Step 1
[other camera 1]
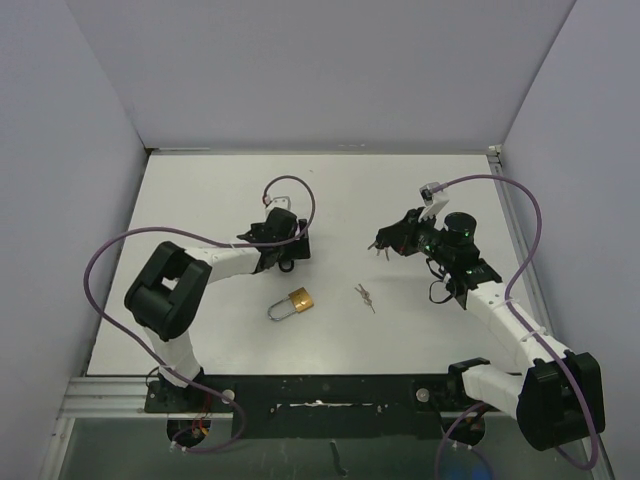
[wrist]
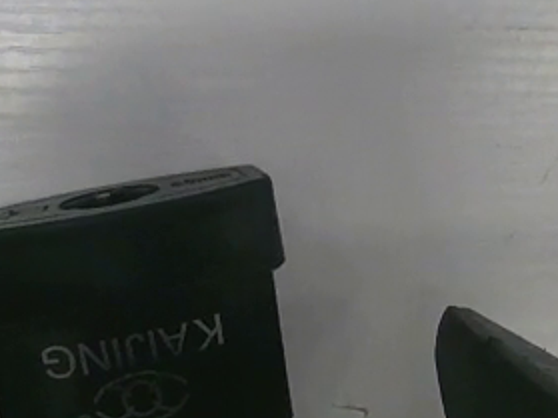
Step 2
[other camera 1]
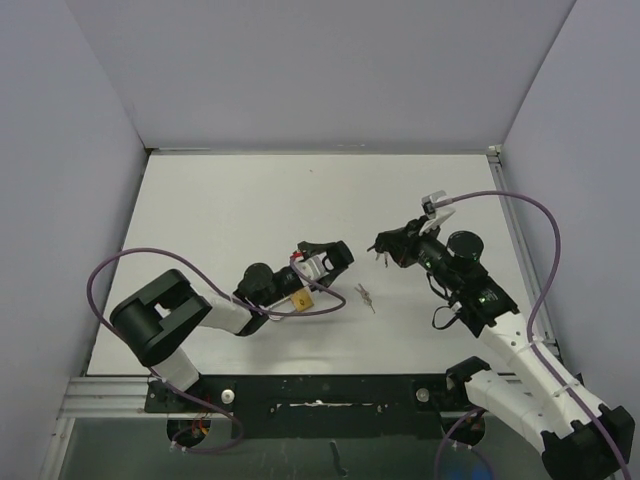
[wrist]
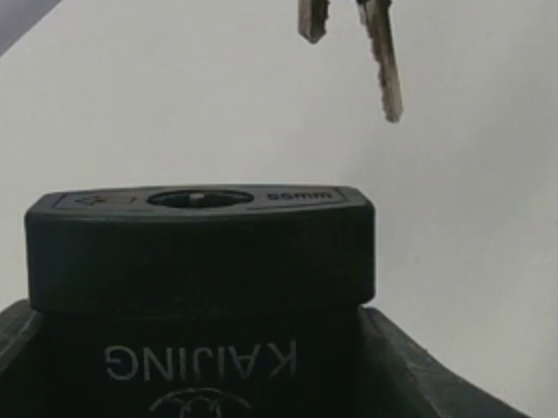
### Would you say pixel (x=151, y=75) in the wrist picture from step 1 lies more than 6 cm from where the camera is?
yes

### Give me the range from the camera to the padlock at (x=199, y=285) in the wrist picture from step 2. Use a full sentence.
The padlock at (x=199, y=285) in the wrist picture from step 2 lies at roughly 11.8 cm from the camera.

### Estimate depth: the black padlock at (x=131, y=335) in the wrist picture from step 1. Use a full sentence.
The estimated depth of the black padlock at (x=131, y=335) in the wrist picture from step 1 from the camera is 13.0 cm.

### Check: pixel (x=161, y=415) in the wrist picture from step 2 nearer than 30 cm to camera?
yes

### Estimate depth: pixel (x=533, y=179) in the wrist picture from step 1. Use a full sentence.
The camera sees pixel (x=533, y=179) in the wrist picture from step 1 at a depth of 17.3 cm.

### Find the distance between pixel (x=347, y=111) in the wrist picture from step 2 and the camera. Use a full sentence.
Seen from the camera, pixel (x=347, y=111) in the wrist picture from step 2 lies at a depth of 46.7 cm.

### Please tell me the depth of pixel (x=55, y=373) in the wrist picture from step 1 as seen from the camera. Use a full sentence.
Looking through the camera, pixel (x=55, y=373) in the wrist picture from step 1 is about 13.0 cm away.

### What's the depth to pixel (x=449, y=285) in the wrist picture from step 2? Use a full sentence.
The depth at pixel (x=449, y=285) in the wrist picture from step 2 is 35.0 cm.

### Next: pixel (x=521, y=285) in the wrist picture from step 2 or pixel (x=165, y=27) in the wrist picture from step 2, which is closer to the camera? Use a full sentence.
Weighing pixel (x=521, y=285) in the wrist picture from step 2 against pixel (x=165, y=27) in the wrist picture from step 2 for camera distance, the nearer is pixel (x=521, y=285) in the wrist picture from step 2.

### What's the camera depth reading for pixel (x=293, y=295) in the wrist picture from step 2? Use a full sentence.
Relative to the camera, pixel (x=293, y=295) in the wrist picture from step 2 sits at a depth of 12.1 cm.

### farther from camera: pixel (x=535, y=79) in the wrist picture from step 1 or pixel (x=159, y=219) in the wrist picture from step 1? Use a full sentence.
Looking at pixel (x=535, y=79) in the wrist picture from step 1 and pixel (x=159, y=219) in the wrist picture from step 1, the one further back is pixel (x=535, y=79) in the wrist picture from step 1.

